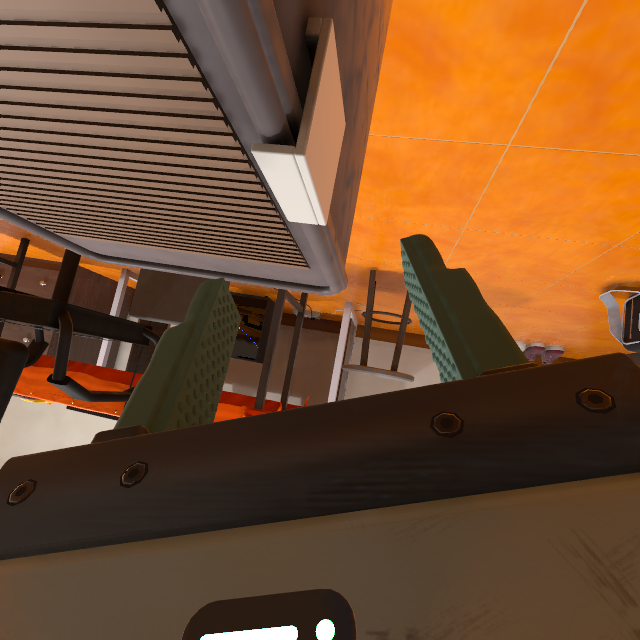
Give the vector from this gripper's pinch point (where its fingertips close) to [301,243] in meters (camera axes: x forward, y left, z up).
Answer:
(0.111, 0.011, 0.036)

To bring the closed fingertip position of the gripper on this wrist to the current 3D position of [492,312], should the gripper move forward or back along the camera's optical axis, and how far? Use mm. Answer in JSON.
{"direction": "back", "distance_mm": 55}

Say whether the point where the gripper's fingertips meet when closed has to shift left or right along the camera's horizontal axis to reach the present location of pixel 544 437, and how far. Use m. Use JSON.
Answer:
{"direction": "right", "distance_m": 0.032}

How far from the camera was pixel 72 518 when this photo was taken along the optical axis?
6.0 centimetres

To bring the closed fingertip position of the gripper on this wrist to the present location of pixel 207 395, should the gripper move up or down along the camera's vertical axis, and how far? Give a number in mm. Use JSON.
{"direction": "down", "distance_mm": 37}

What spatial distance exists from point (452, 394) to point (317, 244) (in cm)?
18.8

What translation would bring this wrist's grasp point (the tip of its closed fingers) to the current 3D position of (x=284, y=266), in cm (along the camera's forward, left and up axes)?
(17.0, 2.7, 2.8)

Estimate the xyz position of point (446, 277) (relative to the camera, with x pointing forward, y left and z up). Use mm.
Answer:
(113, -36, 12)

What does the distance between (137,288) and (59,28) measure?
1079 mm

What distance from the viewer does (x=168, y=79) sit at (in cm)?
12.4

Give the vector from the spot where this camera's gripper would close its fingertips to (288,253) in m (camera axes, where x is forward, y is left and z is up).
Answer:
(0.130, 0.021, 0.032)

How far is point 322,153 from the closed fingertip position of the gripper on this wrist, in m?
0.054

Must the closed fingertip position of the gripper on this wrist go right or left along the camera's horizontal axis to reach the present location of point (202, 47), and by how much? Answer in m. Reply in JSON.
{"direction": "left", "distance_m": 0.032}

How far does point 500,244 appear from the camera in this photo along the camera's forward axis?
1143 mm

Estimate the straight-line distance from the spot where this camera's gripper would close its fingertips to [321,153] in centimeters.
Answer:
5.3

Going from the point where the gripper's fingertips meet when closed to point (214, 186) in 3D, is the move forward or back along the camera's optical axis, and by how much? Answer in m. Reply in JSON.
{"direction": "forward", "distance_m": 0.045}

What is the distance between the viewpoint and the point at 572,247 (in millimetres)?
1077

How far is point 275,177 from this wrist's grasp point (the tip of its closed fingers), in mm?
44

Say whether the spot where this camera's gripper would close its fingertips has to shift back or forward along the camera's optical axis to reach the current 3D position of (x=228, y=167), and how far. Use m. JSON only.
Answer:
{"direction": "forward", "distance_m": 0.024}

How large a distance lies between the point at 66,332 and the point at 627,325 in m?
1.709
